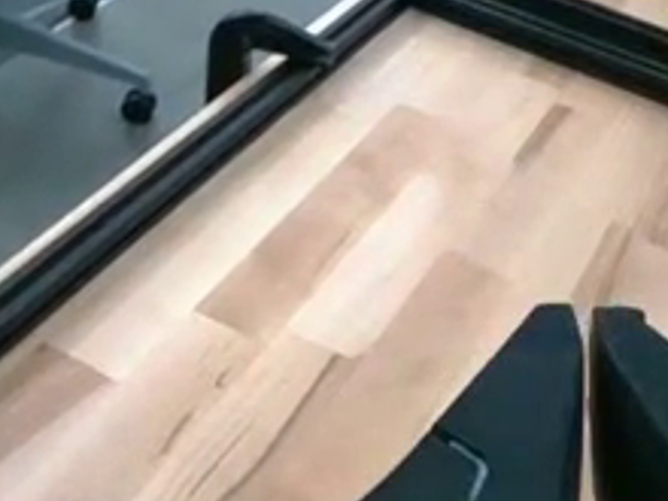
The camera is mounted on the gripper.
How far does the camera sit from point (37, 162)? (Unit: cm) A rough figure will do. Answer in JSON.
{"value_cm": 184}
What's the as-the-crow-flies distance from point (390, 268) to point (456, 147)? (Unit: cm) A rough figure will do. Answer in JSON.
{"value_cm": 12}
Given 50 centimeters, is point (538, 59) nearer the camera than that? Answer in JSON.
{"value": false}
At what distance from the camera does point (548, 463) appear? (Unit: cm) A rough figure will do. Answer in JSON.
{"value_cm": 7}
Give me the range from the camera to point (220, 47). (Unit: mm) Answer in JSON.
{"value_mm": 658}
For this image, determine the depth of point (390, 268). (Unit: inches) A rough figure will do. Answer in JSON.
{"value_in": 21}
